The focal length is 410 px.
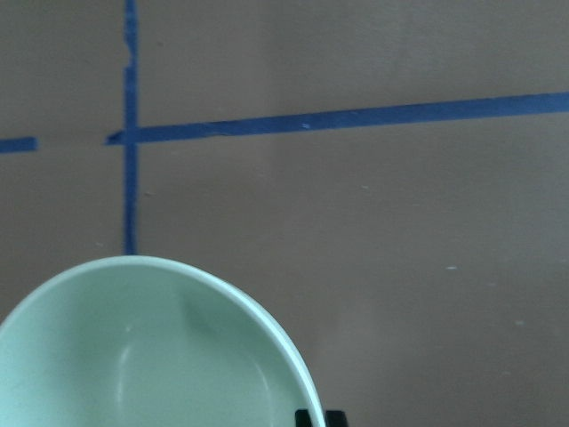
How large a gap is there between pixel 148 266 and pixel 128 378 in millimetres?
60

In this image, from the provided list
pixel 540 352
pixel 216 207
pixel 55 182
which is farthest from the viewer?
pixel 55 182

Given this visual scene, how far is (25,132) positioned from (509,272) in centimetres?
30.9

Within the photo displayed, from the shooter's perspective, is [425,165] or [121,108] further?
[121,108]

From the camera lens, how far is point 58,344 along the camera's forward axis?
0.604 ft

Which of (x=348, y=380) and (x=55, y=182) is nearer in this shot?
(x=348, y=380)

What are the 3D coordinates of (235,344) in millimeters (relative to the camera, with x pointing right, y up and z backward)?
(-25, -65, -202)

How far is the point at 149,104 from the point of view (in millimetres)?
257

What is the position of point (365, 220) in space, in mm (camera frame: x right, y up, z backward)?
(43, -4, -222)

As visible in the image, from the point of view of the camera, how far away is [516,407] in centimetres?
20.0

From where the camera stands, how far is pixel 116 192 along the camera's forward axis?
25.9 cm

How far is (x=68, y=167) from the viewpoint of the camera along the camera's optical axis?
26.8cm

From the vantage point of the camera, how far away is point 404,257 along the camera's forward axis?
21.6cm

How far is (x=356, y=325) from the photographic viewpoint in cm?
21.9

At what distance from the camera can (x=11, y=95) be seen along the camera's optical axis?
0.927 ft

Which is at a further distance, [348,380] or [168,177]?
[168,177]

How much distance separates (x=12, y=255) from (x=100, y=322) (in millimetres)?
131

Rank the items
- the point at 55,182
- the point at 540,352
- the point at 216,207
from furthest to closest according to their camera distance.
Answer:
the point at 55,182 > the point at 216,207 > the point at 540,352

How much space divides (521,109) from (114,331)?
8.94 inches

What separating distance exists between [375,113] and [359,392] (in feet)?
0.490

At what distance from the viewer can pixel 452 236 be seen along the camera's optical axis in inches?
8.32

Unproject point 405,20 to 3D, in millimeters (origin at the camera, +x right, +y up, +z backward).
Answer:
(65, 105, -223)

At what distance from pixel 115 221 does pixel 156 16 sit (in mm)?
132
